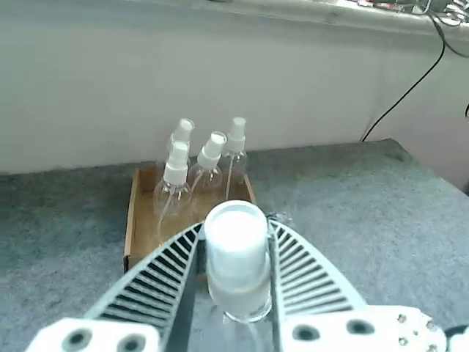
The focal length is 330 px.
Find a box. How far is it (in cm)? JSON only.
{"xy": [139, 236], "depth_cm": 38.9}
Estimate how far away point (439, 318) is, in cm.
38.1
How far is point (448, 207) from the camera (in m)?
0.569
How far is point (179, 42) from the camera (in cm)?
43.1
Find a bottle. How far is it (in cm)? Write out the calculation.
Pixel: (171, 193)
Edge pixels: (153, 193), (191, 192)
Apparent span = sqrt((191 - 153)^2 + (193 - 192)^2) = 38 px
Actual span ≈ 3.8 cm
Distance from the camera = focal length * actual span / apparent span = 330 * 3.8 / 38 = 33.0 cm
